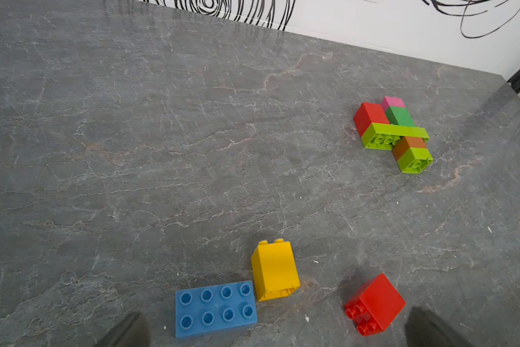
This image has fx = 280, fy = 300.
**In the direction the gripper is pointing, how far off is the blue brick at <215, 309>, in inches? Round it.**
4 inches

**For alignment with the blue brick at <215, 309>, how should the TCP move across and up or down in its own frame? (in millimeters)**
left 48 millimeters, then down 109 millimeters

